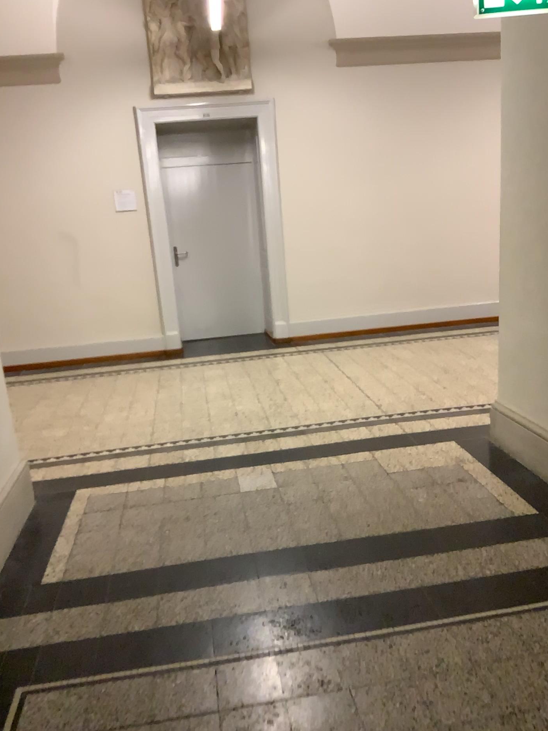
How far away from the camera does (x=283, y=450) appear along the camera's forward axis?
3.87m

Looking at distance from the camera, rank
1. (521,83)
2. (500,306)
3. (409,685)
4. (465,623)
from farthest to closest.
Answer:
(500,306) > (521,83) > (465,623) > (409,685)

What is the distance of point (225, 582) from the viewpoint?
254cm

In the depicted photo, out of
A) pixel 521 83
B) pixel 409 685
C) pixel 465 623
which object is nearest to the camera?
pixel 409 685

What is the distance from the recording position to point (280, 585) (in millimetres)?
2486

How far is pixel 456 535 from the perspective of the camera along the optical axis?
2.76m

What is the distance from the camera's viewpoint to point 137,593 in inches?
98.2

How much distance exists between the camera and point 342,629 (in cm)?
221

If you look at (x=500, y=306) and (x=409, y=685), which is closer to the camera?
(x=409, y=685)

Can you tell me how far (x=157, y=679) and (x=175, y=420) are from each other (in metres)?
2.59

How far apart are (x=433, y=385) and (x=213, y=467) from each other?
2.05 meters

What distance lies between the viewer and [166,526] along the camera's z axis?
3014mm

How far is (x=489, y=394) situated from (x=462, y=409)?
0.45 m

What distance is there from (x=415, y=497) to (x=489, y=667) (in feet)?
3.83

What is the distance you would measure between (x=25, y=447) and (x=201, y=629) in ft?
7.98

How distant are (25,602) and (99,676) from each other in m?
0.59

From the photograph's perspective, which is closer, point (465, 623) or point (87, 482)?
point (465, 623)

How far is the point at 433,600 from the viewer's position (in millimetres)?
2328

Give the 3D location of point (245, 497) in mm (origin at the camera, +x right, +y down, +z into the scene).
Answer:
(-148, 687, 3273)

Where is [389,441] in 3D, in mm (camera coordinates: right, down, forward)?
(714, 470, 3878)

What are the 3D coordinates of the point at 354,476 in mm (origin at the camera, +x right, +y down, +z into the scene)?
(437, 605, 3418)

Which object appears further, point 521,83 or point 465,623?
point 521,83

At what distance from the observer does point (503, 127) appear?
313 centimetres
